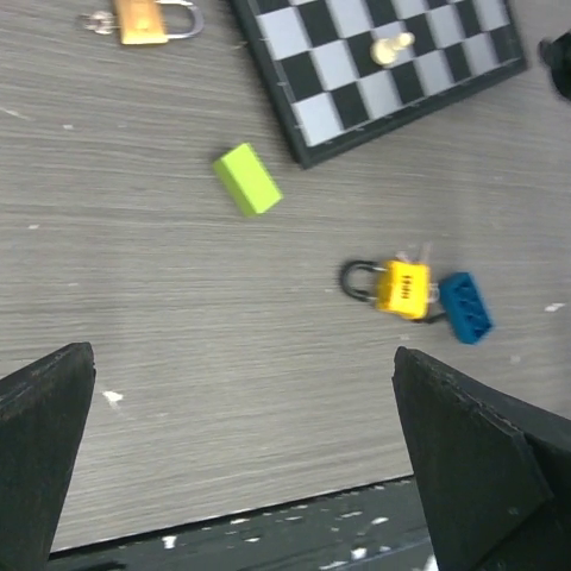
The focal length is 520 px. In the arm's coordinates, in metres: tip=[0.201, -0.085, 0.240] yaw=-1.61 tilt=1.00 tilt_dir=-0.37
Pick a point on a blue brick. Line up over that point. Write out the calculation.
Blue brick: at (463, 302)
Going straight down, the gripper lands at: (93, 326)
Error right in the image ≈ 0.338 m
Error up in the image ≈ 0.018 m
Image right, in the arm's axes = (cos(yaw), sin(yaw)) = (cos(-1.61), sin(-1.61)) = (-0.039, -0.999)
Image up, in the arm's axes = (-sin(yaw), cos(yaw)) = (0.999, -0.039)
Move = error right × image right + error up × image up = 0.338 × (-0.039, -0.999) + 0.018 × (0.999, -0.039) = (0.005, -0.338) m
Target = tip + move = (0.201, -0.085) + (0.005, -0.338) = (0.206, -0.423) m
Length of the move = √(0.005² + (-0.338)²) = 0.338 m
Lined up already (within 0.02 m)? 0.338 ≥ 0.02, so no
